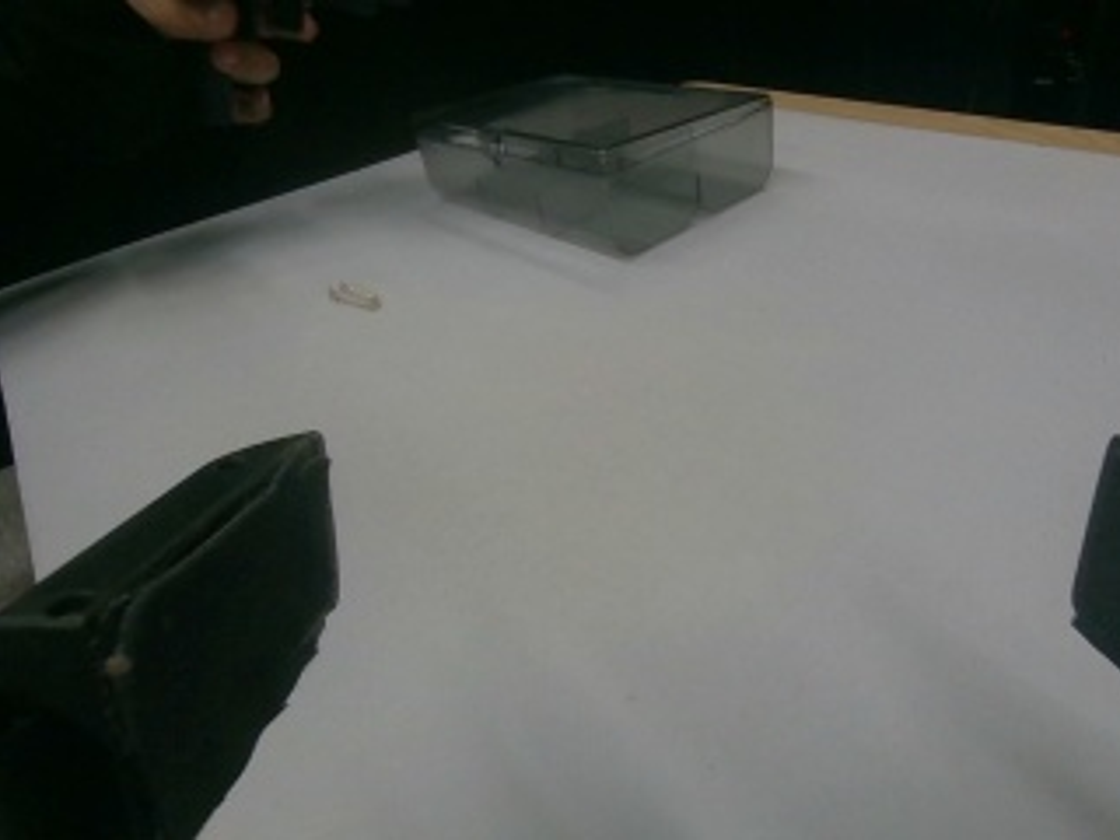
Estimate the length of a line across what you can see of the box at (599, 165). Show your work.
Real size ≈ 21.1 cm
Endpoints: (420, 149), (765, 180)
Size in the image = sqrt((765 - 420)^2 + (180 - 149)^2) = 346 px
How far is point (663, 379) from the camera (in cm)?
28.6
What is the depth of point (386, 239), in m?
0.451
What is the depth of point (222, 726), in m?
0.067
